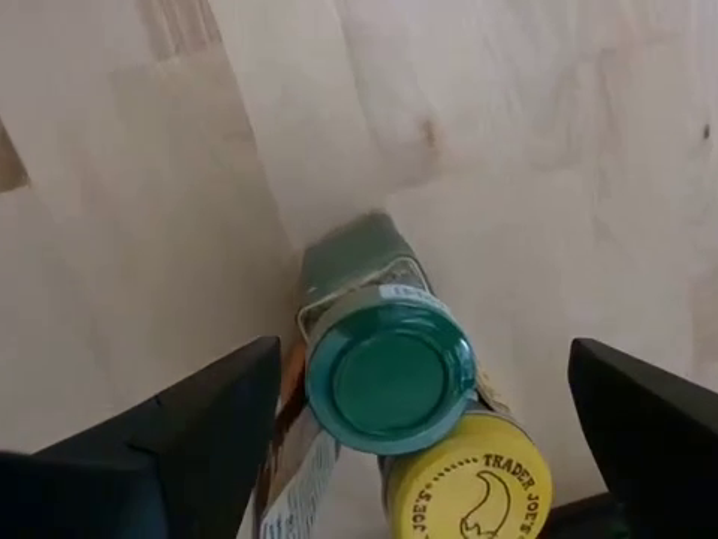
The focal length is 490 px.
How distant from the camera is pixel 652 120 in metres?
0.21

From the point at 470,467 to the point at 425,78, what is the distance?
154 mm

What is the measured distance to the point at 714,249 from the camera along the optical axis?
0.762ft

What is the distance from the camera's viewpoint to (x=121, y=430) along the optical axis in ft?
0.21

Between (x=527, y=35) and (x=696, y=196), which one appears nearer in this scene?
(x=527, y=35)

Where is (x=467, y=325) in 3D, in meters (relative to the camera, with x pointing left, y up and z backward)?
(-0.053, -0.028, -0.236)

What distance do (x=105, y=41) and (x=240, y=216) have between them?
8.5cm

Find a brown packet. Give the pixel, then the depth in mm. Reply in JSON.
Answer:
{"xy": [290, 448], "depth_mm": 148}

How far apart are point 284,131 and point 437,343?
4.98 inches

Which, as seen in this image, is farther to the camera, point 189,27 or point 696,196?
point 696,196

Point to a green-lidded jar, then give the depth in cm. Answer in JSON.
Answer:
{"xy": [389, 372], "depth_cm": 12.1}

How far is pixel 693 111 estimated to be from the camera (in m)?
0.21

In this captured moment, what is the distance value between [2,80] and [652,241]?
0.29 m

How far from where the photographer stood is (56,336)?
226mm

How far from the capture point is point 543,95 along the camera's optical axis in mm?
208

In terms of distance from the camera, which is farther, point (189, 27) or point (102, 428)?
point (189, 27)

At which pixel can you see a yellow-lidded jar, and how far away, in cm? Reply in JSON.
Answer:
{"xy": [467, 479], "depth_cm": 13.1}

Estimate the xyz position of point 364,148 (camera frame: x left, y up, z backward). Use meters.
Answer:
(-0.003, 0.052, -0.211)

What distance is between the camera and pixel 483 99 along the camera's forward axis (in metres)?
0.21

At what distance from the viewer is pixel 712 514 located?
63 millimetres
